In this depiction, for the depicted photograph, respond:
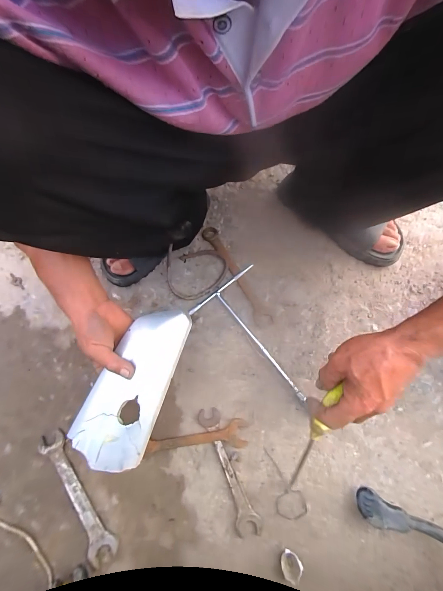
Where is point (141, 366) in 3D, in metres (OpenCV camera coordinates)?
(-0.115, 0.102, 0.375)

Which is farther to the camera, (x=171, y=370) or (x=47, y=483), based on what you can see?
(x=47, y=483)

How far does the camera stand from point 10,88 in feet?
0.606

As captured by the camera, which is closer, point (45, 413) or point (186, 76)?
point (186, 76)

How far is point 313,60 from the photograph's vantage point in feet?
0.651

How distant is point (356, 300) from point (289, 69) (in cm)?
42.9

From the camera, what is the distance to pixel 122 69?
0.178m

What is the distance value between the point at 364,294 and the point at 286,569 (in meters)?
0.466

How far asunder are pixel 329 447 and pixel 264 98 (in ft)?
1.621

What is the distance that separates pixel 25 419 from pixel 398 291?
747 millimetres

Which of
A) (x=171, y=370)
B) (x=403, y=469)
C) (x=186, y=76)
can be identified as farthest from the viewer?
(x=403, y=469)

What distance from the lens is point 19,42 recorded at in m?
0.150

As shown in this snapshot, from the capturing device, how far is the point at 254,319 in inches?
20.17

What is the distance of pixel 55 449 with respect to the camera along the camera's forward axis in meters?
0.447

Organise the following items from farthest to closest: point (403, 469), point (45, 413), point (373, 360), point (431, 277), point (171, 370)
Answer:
1. point (431, 277)
2. point (45, 413)
3. point (403, 469)
4. point (171, 370)
5. point (373, 360)

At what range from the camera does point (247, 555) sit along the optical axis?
39.3cm

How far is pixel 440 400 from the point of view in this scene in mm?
457

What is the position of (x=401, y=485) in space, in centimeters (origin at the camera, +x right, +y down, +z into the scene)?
(28.6, 30.2, 41.5)

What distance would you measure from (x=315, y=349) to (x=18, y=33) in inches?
20.25

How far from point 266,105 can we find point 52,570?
677mm

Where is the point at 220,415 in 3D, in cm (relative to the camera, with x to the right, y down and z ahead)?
(-0.2, 21.2, 46.0)

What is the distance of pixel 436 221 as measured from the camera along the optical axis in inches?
22.40
